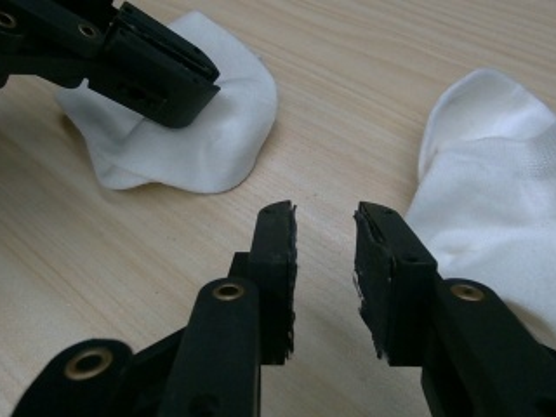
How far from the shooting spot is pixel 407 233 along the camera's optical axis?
0.078 meters

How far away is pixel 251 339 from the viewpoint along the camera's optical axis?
0.192 ft

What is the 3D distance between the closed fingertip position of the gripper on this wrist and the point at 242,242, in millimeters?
43

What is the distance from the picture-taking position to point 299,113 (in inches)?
7.02

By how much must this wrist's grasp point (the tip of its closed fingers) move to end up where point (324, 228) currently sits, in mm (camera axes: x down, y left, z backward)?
(1, -5, -35)

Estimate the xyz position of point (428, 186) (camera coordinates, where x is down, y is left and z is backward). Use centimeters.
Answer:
(-0.8, -5.3, -13.1)

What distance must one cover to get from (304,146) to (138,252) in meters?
0.082

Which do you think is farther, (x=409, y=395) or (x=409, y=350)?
(x=409, y=395)

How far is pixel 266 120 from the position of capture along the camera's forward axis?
0.531 feet

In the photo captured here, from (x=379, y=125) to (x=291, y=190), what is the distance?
54mm

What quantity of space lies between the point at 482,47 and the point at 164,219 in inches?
7.26

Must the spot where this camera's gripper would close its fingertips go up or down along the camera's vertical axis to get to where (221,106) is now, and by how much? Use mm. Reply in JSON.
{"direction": "up", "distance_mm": 48}

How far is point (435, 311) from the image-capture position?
2.53 inches

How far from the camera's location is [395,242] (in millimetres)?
74

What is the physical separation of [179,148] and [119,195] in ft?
0.106

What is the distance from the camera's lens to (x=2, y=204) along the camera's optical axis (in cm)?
16.0

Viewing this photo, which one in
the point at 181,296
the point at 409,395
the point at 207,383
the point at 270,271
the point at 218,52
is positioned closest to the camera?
the point at 207,383

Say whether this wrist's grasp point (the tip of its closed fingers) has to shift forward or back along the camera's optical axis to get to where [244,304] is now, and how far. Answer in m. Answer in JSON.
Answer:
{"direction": "back", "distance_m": 0.046}

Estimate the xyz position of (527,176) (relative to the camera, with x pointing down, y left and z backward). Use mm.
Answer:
(-12, -92, -135)

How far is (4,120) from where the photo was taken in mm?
184

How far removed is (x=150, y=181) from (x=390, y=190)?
3.88 inches

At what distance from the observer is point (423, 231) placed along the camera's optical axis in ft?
0.429

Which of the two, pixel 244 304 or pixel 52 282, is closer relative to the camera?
pixel 244 304

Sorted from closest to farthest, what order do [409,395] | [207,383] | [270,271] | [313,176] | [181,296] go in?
[207,383]
[270,271]
[409,395]
[181,296]
[313,176]

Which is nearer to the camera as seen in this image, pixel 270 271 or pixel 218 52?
pixel 270 271

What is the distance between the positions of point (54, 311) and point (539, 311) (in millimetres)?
160

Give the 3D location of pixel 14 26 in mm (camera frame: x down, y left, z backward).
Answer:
(-46, 66, -97)
